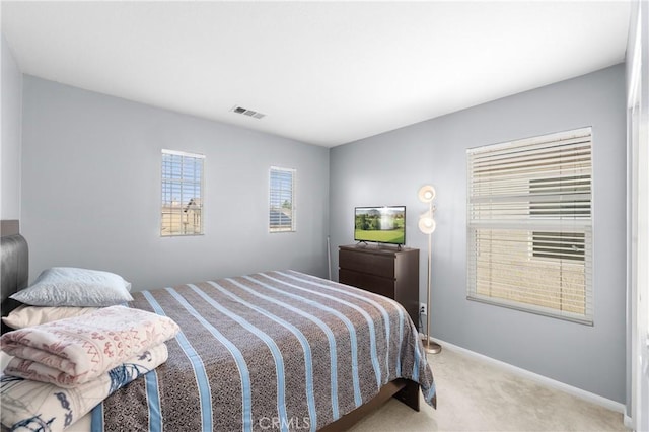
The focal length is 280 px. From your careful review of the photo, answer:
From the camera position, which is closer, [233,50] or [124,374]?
[124,374]

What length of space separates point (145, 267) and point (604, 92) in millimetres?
4547

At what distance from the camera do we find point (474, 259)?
3.04 m

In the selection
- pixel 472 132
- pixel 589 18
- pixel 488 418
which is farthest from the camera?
pixel 472 132

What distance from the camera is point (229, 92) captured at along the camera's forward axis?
2.75 meters

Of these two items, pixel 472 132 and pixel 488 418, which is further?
pixel 472 132

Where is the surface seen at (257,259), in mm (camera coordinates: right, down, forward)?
(-951, 608, 3953)

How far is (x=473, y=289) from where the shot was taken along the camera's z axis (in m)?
3.03

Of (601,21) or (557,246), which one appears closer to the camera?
(601,21)

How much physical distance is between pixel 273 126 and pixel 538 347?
12.3ft

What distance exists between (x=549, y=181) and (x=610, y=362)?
1518 millimetres

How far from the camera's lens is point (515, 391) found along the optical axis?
2.34m

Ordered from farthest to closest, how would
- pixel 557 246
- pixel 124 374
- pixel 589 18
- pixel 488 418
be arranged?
pixel 557 246, pixel 488 418, pixel 589 18, pixel 124 374

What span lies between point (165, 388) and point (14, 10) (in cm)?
233

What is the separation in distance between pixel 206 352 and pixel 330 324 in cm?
74

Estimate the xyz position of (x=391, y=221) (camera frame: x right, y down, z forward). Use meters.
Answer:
(0.87, 0.07, 3.60)

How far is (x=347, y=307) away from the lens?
6.75ft

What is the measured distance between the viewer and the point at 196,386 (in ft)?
4.01

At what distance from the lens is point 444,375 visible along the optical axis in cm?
259

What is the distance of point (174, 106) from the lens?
10.2 feet

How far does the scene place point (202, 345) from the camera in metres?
1.48

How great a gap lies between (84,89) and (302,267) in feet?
11.0

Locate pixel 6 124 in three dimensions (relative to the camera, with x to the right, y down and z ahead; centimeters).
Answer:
(-226, -65, 200)
